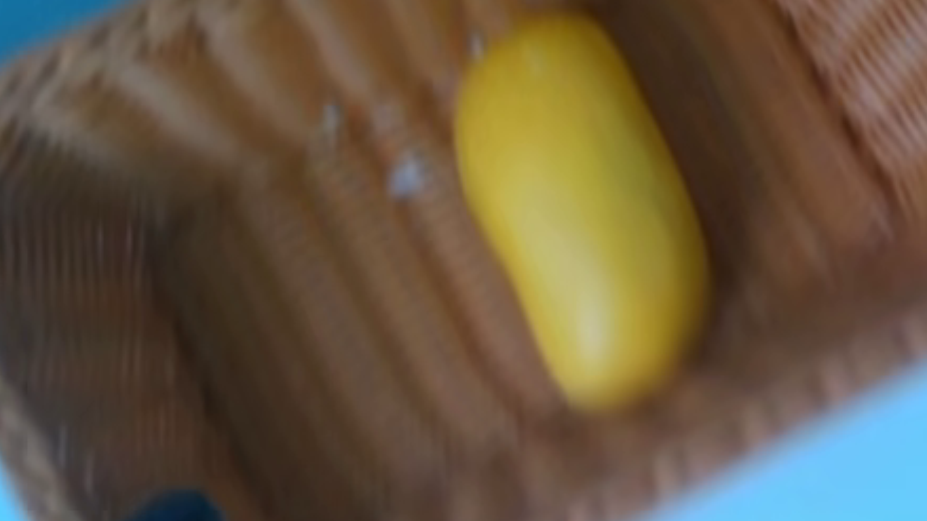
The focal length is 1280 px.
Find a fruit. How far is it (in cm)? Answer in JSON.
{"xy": [579, 207], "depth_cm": 38.3}
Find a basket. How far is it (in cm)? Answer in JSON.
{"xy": [906, 60], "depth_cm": 39.3}
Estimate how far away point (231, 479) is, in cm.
39.9
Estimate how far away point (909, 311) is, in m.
0.34
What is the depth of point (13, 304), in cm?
35.7
